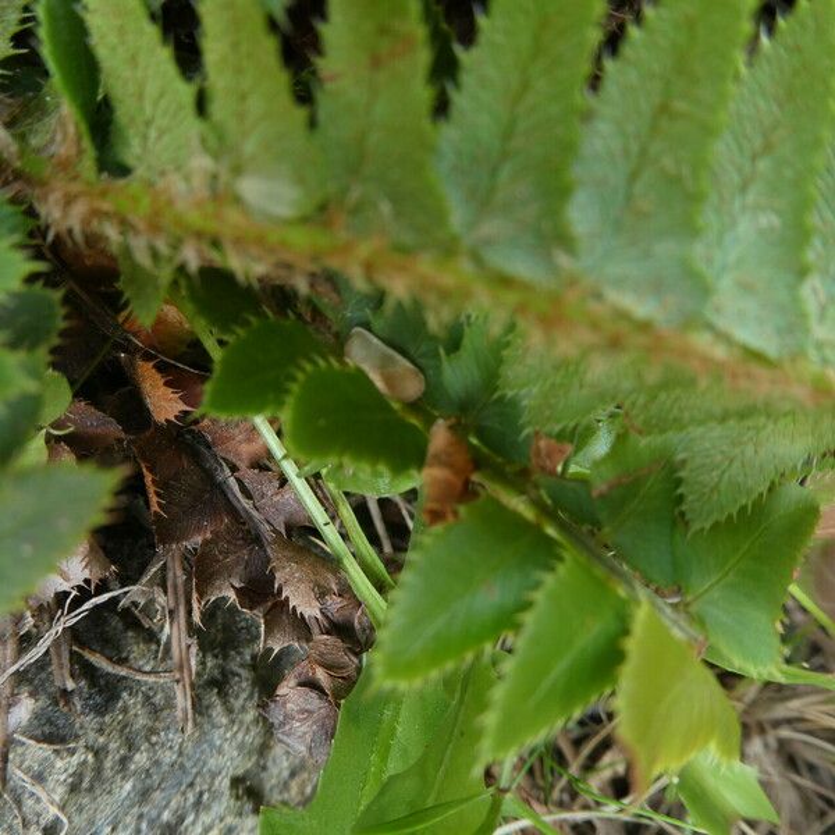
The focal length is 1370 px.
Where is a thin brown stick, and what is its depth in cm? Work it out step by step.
Location: (180, 638)
Edges: (173, 547), (188, 732)
Apparent span = √((188 − 173)² + (732 − 547)²) = 186 px
Physical span ≈ 2.6 cm
Depth = focal length × physical span ÷ apparent span = 1370 × 2.6 ÷ 186 = 19.2 cm
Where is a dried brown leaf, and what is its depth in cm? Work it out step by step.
Location: (178, 489)
Edges: (150, 430), (202, 540)
Apparent span = √((202 − 150)² + (540 − 430)²) = 122 px
Physical span ≈ 1.6 cm
Depth = focal length × physical span ÷ apparent span = 1370 × 1.6 ÷ 122 = 18.0 cm
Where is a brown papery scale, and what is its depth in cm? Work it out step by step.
Location: (444, 473)
Edges: (440, 523), (448, 423)
Apparent span = √((448 − 440)² + (523 − 423)²) = 100 px
Physical span ≈ 1.1 cm
Depth = focal length × physical span ÷ apparent span = 1370 × 1.1 ÷ 100 = 15.1 cm
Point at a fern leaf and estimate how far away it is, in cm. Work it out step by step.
Location: (558, 657)
Edges: (497, 756), (603, 579)
Apparent span = √((603 − 497)² + (756 − 579)²) = 206 px
Physical span ≈ 2.1 cm
Depth = focal length × physical span ÷ apparent span = 1370 × 2.1 ÷ 206 = 14.0 cm
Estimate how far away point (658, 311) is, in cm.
13.5
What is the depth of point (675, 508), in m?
0.156
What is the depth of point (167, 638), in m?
0.197
